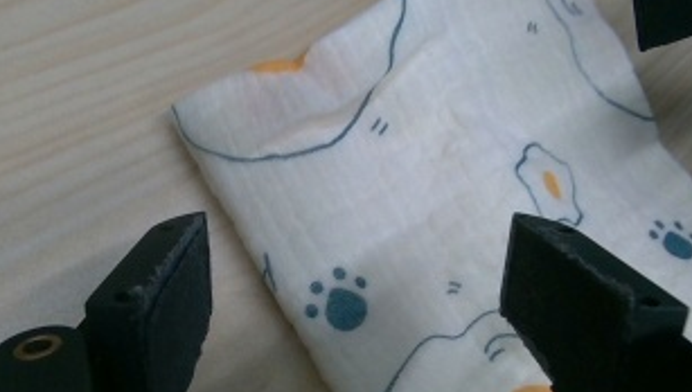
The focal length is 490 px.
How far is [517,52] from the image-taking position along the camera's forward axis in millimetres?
167

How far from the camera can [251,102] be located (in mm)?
131

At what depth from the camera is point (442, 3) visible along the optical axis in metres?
0.158

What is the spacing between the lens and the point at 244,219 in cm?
12.3

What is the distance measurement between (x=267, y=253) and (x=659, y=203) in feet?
0.442

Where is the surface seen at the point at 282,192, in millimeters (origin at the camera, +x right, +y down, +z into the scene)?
(-16, -1, 125)

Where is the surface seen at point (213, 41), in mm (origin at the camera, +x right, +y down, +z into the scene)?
(-45, -51, 163)

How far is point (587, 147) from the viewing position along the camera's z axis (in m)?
0.169

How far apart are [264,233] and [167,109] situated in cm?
5.4

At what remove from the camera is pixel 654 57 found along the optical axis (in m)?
0.238

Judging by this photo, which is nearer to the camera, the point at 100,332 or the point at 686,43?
the point at 100,332

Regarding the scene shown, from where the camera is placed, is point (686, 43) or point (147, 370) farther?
point (686, 43)

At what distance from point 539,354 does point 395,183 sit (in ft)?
0.207

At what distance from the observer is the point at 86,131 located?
0.436ft

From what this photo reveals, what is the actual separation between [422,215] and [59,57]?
11.6 cm

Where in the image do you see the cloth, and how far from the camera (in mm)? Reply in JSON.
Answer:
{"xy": [445, 172], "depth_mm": 143}

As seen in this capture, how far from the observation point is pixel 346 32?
142 millimetres

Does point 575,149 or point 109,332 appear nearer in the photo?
point 109,332
